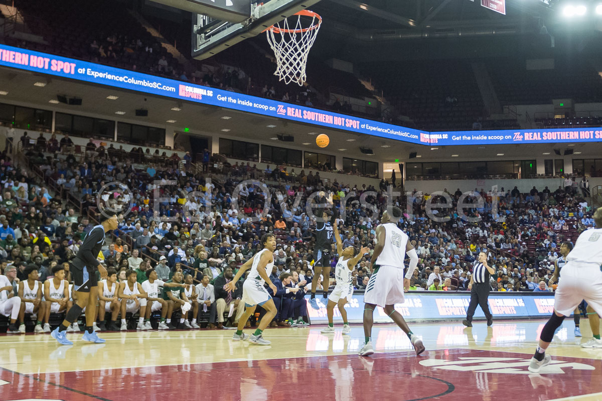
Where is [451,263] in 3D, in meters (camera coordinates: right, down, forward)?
(6.77, 2.84, 24.80)

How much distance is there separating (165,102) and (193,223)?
7.00 metres

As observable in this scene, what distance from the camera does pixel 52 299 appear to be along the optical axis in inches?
444

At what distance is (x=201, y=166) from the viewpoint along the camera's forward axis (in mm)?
27797

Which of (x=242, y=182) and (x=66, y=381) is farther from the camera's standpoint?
(x=242, y=182)

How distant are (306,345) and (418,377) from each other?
3721mm

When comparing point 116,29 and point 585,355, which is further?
point 116,29

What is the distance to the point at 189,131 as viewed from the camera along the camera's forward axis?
98.1 feet

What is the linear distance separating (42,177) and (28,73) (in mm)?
3821

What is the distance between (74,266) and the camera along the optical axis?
340 inches

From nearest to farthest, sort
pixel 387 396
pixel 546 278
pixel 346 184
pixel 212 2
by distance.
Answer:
pixel 387 396 → pixel 212 2 → pixel 546 278 → pixel 346 184

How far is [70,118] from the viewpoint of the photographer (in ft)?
85.0

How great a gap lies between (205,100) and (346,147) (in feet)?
41.2

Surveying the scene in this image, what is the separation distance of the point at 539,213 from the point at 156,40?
2389cm

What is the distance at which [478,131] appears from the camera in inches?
1315

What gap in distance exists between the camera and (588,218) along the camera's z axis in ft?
104

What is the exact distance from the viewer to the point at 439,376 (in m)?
5.61

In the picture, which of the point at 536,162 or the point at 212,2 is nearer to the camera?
the point at 212,2

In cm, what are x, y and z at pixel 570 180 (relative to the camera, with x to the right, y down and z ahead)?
(1764, -132, 3619)

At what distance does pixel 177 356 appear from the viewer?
7266 millimetres

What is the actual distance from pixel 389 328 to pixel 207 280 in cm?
474

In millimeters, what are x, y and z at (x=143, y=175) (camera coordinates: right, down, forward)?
(-6577, -1028, 23094)

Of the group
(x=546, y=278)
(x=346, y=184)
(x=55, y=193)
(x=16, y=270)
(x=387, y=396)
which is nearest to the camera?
(x=387, y=396)
